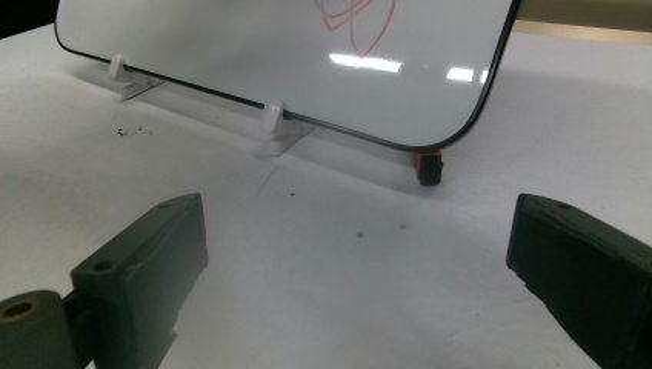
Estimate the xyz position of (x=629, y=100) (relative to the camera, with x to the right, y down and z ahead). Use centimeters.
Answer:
(20.5, -5.6, 22.3)

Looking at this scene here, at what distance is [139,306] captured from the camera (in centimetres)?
6.1

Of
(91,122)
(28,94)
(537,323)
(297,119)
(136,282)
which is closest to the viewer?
(136,282)

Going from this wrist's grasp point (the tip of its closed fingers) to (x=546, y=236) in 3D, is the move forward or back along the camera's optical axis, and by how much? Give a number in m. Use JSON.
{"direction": "back", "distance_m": 0.035}

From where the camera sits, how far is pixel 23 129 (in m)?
0.263

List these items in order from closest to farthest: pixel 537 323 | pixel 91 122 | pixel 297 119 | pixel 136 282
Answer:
pixel 136 282
pixel 537 323
pixel 297 119
pixel 91 122

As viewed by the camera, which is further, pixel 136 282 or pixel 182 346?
pixel 182 346

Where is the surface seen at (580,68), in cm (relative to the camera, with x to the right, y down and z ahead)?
(19.9, -9.0, 25.8)

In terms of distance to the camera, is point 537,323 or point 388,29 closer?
point 537,323

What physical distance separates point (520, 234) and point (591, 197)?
119 millimetres

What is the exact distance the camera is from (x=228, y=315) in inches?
5.49

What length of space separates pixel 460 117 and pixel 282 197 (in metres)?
0.100

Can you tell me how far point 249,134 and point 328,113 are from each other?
7.1 cm

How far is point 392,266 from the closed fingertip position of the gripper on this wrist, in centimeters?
5.3

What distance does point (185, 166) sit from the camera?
212 millimetres

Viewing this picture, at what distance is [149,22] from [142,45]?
18 mm

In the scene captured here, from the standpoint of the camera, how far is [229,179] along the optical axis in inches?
7.91

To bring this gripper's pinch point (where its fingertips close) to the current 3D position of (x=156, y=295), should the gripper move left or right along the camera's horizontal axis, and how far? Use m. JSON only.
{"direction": "left", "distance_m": 0.043}

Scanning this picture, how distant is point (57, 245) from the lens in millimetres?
175

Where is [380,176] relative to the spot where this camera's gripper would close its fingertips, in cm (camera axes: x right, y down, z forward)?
(2.3, -1.1, 7.9)

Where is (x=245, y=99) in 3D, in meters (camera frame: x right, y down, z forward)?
(-0.051, -0.054, 0.213)

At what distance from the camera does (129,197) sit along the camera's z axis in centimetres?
19.6

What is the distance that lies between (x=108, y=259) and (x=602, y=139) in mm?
251

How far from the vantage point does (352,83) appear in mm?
180

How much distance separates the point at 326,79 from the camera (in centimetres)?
18.7

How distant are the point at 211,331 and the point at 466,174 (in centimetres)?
15.1

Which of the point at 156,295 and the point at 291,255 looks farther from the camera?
the point at 291,255
